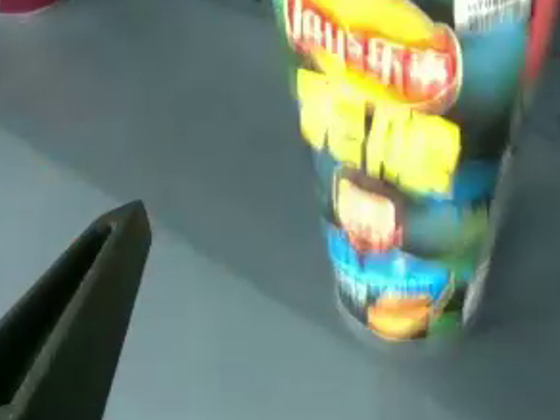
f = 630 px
Which of pixel column 121, row 256 or pixel column 62, row 117 is the shorter distance from the camera?
1: pixel column 62, row 117
2: pixel column 121, row 256
2: pixel column 121, row 256
Out of pixel column 284, row 323 and pixel column 18, row 185, which one is the farther away?
1: pixel column 284, row 323
2: pixel column 18, row 185
2: pixel column 18, row 185
Which is further into the scene, pixel column 522, row 77 or pixel column 417, row 219?
1: pixel column 417, row 219
2: pixel column 522, row 77
1: pixel column 417, row 219
Distance of pixel column 14, row 12 from the lens?
1: 106 millimetres
2: 882 millimetres
3: 436 millimetres
4: 215 millimetres
3: 436 millimetres
